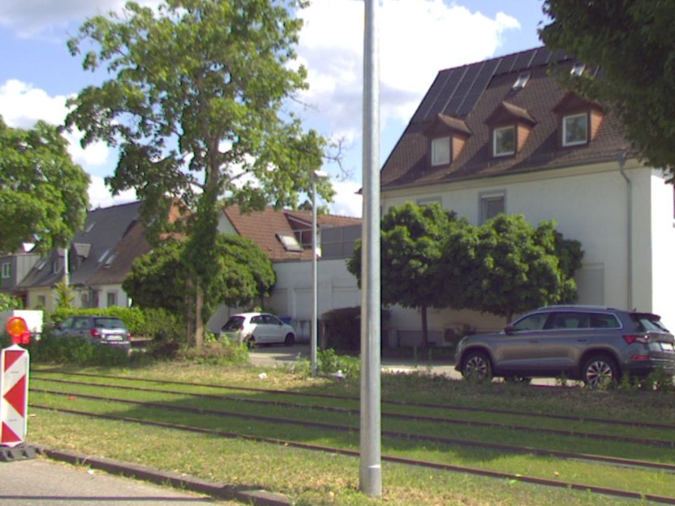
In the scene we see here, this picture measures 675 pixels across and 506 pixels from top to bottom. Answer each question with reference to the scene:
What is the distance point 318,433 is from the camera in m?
12.7

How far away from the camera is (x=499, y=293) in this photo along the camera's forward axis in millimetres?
25099

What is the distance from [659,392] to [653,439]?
2.49m

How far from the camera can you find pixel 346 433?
12619 mm

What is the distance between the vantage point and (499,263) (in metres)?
25.4

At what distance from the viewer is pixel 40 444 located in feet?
36.4

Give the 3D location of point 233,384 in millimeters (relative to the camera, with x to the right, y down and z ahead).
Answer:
(-2716, 3388, 21384)

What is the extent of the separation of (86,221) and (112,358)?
10695mm

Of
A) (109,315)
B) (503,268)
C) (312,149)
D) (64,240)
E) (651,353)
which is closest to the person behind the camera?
(651,353)

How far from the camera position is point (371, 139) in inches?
274

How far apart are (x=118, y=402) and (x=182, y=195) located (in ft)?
31.7

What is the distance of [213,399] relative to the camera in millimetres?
19144

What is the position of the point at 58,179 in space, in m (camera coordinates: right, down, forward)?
(-12.18, -3.11, 36.49)

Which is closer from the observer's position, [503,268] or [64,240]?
[503,268]

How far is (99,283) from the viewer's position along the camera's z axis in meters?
57.4

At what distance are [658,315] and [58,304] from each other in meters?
36.6

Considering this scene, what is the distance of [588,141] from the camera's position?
104 ft

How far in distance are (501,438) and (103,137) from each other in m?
18.5

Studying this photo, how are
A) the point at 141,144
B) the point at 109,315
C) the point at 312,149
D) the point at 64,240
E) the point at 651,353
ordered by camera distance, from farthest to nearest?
the point at 109,315 > the point at 64,240 > the point at 141,144 > the point at 312,149 > the point at 651,353

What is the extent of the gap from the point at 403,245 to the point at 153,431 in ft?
51.4

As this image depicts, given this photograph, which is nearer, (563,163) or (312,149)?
(312,149)

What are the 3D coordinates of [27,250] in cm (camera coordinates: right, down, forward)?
(-1258, -9, 3396)
